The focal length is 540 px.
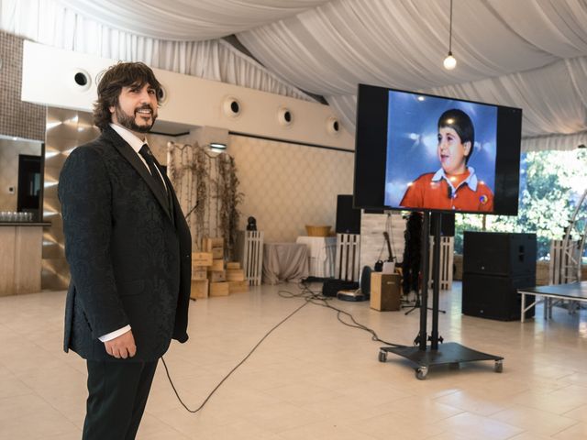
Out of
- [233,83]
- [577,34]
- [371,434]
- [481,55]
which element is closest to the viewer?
[371,434]

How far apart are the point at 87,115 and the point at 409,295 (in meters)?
5.88

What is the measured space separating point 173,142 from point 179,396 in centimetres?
676

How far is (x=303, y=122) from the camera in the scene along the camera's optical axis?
10945mm

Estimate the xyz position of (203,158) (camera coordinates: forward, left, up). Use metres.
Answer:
(9.06, 1.52, 1.04)

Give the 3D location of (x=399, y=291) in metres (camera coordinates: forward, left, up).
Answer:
(7.32, -1.44, -0.98)

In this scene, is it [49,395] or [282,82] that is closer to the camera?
[49,395]

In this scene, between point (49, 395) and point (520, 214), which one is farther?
point (520, 214)

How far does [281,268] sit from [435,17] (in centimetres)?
505

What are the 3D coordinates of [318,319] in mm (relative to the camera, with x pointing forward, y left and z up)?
(6445, -302, -1190)

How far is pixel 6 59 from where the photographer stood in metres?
7.63

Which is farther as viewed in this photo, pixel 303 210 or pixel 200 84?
pixel 303 210

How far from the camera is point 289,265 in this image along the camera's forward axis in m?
10.1

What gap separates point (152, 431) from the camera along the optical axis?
2.90 m

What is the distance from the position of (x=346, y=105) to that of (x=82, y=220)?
9.93 m

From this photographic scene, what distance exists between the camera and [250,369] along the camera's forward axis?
13.7ft

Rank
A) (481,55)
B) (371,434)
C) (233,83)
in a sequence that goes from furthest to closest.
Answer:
(233,83), (481,55), (371,434)

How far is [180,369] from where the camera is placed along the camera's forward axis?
4.13 meters

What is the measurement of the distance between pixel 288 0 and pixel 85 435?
7084 mm

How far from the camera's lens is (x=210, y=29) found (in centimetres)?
862

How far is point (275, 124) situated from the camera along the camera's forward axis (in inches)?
413

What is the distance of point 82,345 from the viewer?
172cm

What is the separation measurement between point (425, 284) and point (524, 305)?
2821mm
